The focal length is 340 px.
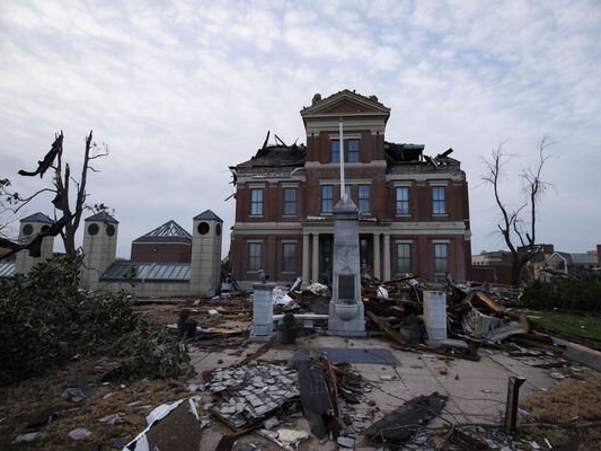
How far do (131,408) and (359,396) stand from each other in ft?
10.8

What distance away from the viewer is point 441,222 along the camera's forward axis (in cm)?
2358

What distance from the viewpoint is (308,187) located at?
24.8 metres

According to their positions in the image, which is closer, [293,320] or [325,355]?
[325,355]

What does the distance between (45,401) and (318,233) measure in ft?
61.4

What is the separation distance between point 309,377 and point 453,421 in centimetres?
209

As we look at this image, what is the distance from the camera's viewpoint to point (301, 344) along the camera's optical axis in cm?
890

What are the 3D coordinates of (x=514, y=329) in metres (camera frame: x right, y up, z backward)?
(5.94, -2.88, -9.21)

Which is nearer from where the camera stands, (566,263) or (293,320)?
(293,320)

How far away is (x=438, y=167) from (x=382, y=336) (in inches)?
687

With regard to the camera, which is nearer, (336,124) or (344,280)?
(344,280)

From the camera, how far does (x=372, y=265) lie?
76.2 feet

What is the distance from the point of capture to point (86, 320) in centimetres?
852

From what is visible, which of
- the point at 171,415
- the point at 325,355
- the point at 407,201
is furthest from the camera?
the point at 407,201

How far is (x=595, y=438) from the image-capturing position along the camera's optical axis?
13.0ft

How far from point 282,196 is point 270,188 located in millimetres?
1135

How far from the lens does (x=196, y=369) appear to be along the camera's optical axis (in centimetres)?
675

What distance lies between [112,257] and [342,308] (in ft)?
57.2

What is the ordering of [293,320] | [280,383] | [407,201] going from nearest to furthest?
[280,383] < [293,320] < [407,201]

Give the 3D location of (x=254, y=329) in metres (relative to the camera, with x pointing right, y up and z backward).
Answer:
(-1.23, -2.81, -9.29)

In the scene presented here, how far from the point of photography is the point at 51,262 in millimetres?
8248

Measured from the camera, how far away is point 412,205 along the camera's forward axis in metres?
24.3

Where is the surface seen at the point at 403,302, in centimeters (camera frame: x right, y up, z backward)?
(328, -245, -1072)
